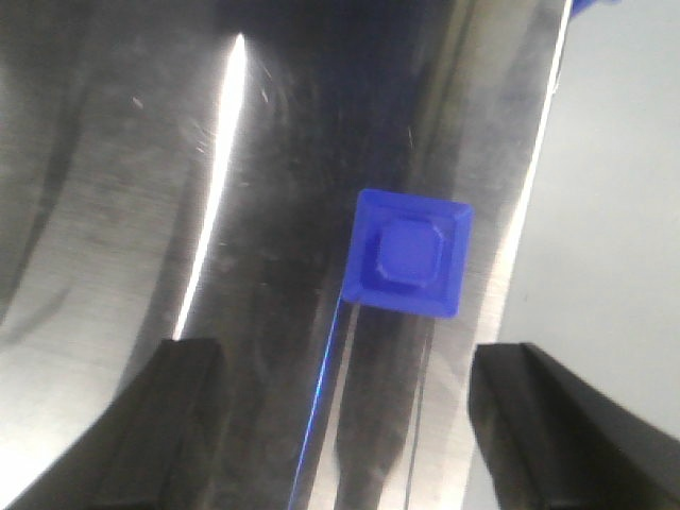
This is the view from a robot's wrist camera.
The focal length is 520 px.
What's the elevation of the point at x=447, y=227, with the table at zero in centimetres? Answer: About 6.9cm.
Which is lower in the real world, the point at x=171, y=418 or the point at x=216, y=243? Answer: The point at x=216, y=243.
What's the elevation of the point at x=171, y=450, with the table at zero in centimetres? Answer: About 18.9cm.
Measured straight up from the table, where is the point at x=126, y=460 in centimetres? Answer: About 19.2cm.
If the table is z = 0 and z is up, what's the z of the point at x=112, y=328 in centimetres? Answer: About 0.0cm.
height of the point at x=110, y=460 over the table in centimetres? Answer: About 19.3cm.
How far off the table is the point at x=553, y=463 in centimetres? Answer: About 18.6cm.
